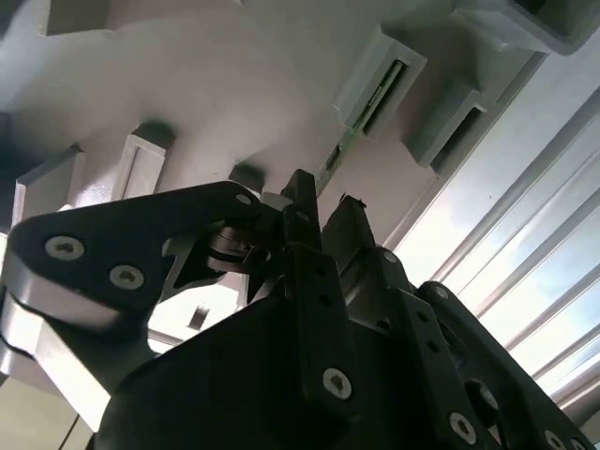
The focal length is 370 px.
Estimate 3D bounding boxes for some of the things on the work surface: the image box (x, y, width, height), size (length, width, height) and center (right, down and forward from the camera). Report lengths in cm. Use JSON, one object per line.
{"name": "gray plastic slot holder", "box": [334, 26, 93, 112], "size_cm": [3.5, 1.8, 2.7], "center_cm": [3.0, -5.7, 14.9]}
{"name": "gray plastic slot holder", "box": [407, 82, 85, 85], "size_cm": [3.4, 1.1, 2.7], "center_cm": [5.8, -4.5, 15.7]}

